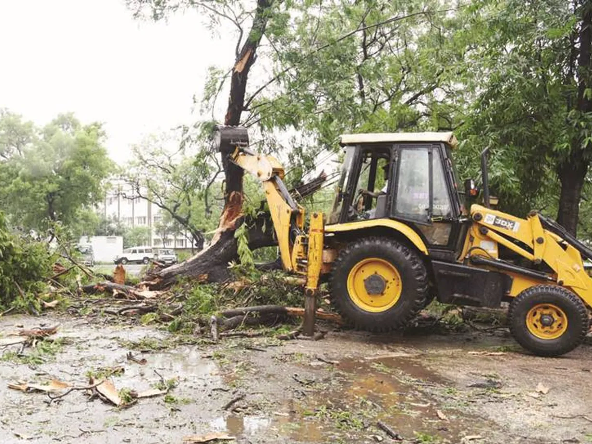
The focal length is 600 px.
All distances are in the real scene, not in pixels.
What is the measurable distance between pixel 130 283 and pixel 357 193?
6.32m

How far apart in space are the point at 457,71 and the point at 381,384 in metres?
7.39

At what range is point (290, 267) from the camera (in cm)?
848

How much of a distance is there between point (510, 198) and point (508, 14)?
119 inches

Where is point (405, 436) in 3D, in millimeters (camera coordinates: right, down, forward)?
(769, 1503, 4173)

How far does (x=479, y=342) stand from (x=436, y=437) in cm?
428

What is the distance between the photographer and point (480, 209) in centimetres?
748

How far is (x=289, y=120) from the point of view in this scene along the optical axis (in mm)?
12586

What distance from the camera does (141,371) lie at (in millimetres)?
5826

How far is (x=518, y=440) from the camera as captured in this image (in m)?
4.12

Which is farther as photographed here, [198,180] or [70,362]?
[198,180]

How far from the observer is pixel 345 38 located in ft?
43.7

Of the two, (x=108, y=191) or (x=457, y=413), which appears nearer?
(x=457, y=413)

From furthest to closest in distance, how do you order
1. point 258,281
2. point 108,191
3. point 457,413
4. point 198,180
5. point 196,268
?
point 108,191, point 198,180, point 196,268, point 258,281, point 457,413

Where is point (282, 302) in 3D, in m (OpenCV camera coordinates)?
(-0.20, 1.21, 8.90)

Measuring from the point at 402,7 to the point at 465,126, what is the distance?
4.66 metres

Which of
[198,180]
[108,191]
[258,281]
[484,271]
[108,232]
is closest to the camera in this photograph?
[484,271]

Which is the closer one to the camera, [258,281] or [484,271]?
[484,271]

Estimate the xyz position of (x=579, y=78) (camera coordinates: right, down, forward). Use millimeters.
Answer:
(4532, -2295, 9515)

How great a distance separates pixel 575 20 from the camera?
8811mm

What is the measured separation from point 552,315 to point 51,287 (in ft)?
28.1

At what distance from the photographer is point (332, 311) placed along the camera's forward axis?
8.76 metres

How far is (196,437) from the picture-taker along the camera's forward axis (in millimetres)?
3995
